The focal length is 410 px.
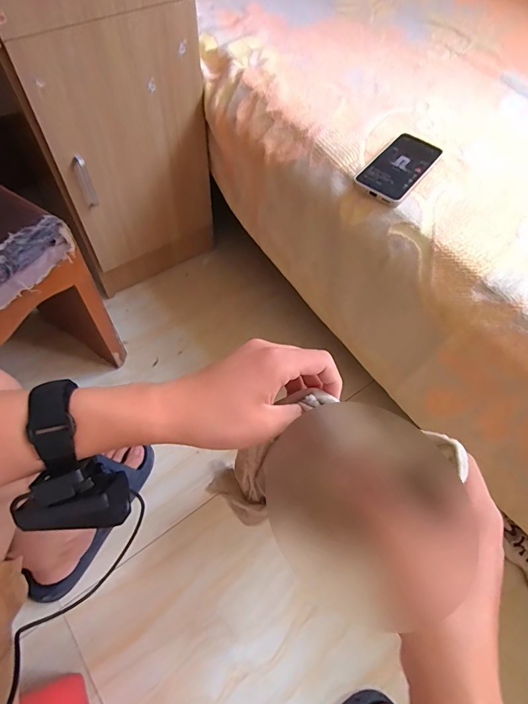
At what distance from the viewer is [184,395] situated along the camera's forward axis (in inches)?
10.97

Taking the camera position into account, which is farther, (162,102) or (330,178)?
(162,102)

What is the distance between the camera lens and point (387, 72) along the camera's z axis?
0.80 metres

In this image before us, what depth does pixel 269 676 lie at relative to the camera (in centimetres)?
66.7

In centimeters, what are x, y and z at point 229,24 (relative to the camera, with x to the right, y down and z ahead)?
(-7.0, -67.5, 83.6)

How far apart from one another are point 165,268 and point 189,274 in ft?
0.22

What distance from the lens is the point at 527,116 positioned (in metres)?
0.75

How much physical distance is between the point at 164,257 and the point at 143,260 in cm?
6.5

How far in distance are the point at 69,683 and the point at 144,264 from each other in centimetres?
83.2

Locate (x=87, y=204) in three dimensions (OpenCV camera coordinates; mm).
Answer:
(-349, -291, 803)

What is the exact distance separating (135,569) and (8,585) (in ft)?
1.25

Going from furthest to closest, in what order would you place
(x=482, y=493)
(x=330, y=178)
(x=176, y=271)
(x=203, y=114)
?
1. (x=176, y=271)
2. (x=203, y=114)
3. (x=330, y=178)
4. (x=482, y=493)

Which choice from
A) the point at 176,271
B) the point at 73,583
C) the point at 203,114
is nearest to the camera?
the point at 73,583

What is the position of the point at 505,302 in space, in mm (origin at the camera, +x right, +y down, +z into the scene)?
(309, -64, 519)

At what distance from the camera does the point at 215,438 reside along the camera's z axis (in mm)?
283

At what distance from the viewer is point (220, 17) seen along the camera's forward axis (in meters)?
0.85

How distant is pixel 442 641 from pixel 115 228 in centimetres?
90.0

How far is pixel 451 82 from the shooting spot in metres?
0.80

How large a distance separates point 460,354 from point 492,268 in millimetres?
124

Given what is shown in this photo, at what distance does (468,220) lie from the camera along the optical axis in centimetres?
59.3

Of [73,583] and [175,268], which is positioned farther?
[175,268]

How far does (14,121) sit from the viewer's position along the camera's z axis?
1147mm

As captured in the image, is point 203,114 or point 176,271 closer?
point 203,114
